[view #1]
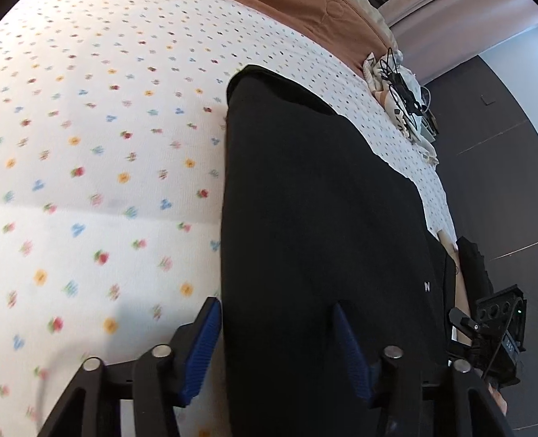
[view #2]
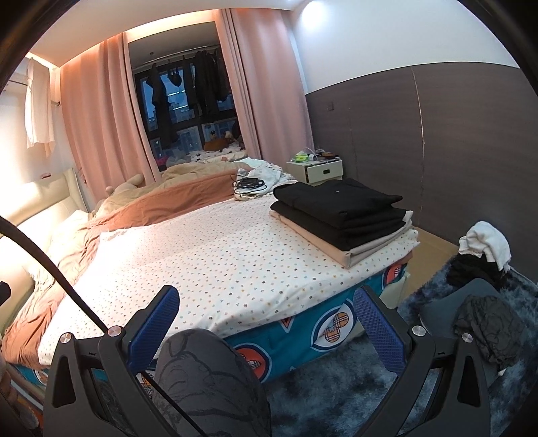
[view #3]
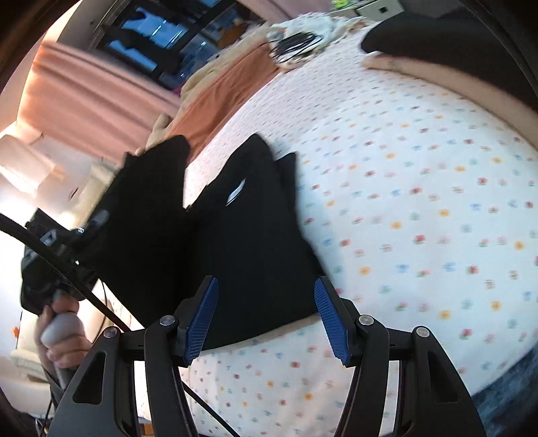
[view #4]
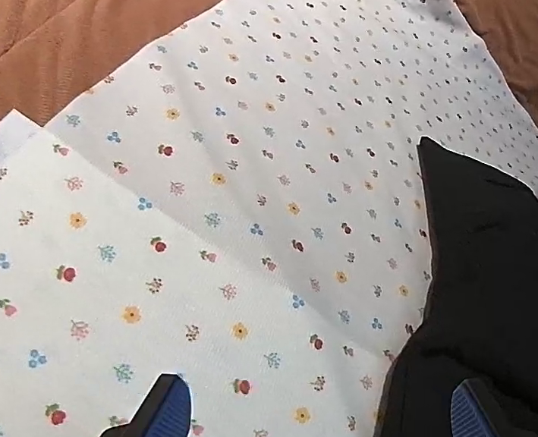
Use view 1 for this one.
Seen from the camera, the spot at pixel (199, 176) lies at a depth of 17.1 centimetres.
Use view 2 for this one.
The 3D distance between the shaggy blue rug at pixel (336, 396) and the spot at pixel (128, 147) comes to 185.9 centimetres.
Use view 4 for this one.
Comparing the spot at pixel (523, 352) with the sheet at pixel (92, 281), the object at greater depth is the spot at pixel (523, 352).
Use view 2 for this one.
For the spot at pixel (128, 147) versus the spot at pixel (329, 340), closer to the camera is the spot at pixel (329, 340).
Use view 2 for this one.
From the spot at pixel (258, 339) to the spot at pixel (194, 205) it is 74.7 centimetres.
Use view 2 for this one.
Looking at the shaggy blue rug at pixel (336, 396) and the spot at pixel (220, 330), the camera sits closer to the spot at pixel (220, 330).
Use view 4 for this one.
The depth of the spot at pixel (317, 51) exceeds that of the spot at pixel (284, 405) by 17.9 centimetres.
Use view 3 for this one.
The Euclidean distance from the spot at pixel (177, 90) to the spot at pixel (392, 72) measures 155.8 centimetres.
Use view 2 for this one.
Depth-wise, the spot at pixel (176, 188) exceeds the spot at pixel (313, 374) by 48.8 centimetres.
